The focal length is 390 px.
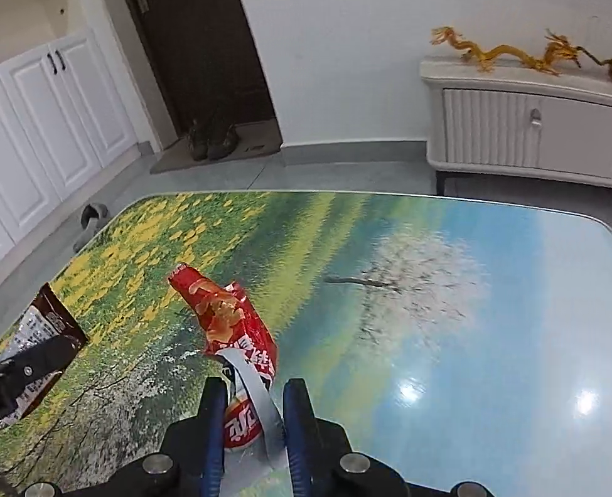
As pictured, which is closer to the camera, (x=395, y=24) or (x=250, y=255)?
(x=250, y=255)

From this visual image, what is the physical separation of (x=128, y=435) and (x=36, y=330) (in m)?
0.092

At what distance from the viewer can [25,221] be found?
1.510m

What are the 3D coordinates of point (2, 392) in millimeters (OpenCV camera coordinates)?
(-130, 59, 120)

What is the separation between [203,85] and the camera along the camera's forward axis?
211.7 centimetres

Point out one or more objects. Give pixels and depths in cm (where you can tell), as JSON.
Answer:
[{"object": "brown wrapper", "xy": [49, 327], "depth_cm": 19.2}, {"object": "table", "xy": [479, 327], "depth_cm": 23.2}, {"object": "crumpled red snack wrapper", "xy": [234, 327], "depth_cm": 13.0}, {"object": "low white TV cabinet", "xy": [574, 138]}]

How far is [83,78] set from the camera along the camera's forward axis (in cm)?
177.4

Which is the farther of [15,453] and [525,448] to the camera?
[15,453]

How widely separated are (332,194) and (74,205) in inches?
74.54

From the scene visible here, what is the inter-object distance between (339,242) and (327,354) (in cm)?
11.6

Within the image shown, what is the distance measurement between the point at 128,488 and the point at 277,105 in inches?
61.15

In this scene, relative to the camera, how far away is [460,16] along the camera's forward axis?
1034mm

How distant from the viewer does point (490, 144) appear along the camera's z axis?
101.0 centimetres

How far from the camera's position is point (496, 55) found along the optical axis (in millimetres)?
972

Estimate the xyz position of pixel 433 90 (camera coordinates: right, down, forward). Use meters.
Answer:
(0.359, -0.440, 0.967)

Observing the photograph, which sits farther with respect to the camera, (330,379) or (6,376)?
(330,379)

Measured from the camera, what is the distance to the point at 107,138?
6.568 ft

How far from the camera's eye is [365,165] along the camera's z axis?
148.6 cm
